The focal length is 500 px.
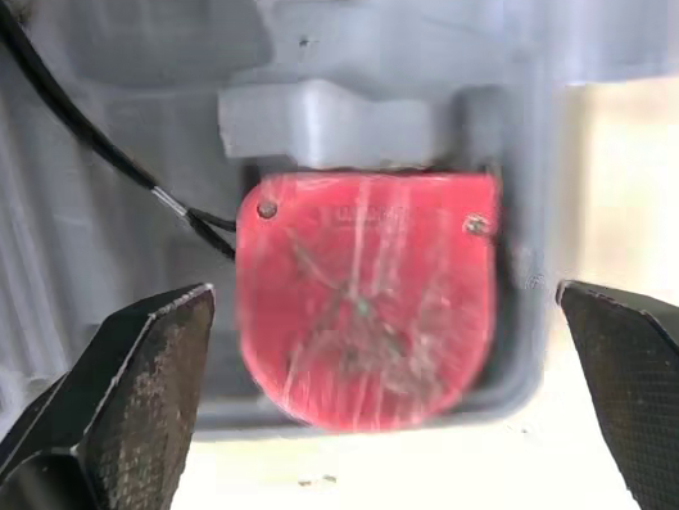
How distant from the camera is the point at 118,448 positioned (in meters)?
0.06

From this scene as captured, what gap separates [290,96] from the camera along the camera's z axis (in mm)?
107

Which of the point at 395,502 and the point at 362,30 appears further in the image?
the point at 395,502

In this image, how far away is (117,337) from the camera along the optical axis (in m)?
0.07

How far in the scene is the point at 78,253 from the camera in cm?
11.2

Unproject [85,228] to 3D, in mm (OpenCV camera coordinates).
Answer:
(-57, -6, 111)

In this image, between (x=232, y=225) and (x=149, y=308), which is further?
(x=232, y=225)

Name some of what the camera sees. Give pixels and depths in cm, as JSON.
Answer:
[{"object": "red tape measure", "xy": [366, 296], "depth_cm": 10.4}]

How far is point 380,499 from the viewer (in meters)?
0.15

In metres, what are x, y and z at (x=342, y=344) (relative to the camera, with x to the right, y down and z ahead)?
(0.000, 0.019, 0.104)

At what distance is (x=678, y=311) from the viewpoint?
0.07 metres

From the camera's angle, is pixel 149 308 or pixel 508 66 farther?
pixel 508 66

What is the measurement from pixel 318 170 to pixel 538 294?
2.32 inches

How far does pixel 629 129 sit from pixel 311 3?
7.6 centimetres

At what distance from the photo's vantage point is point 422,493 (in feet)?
0.50

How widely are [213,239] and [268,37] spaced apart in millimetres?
45

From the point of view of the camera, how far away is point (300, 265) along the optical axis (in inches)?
4.08
